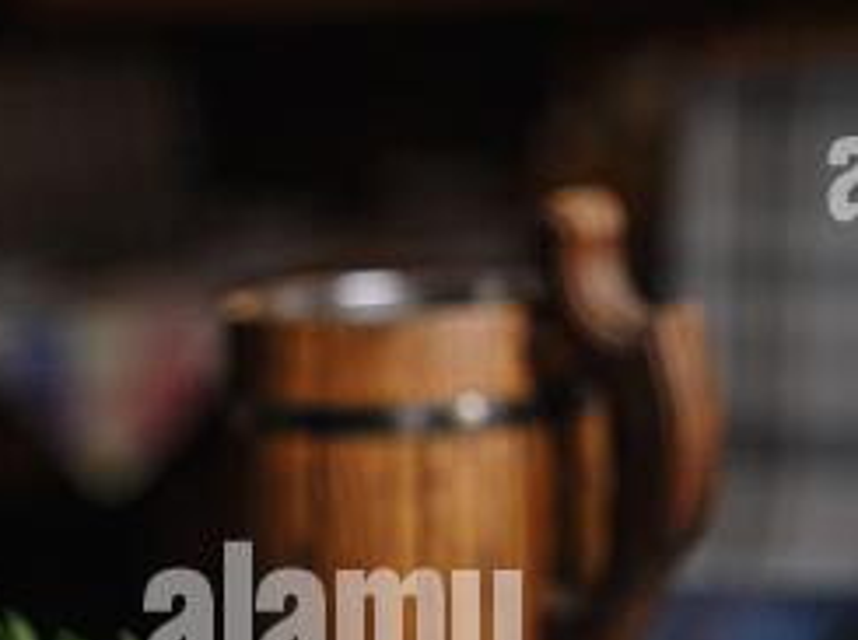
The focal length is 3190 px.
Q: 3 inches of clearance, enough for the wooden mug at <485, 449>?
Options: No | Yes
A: No
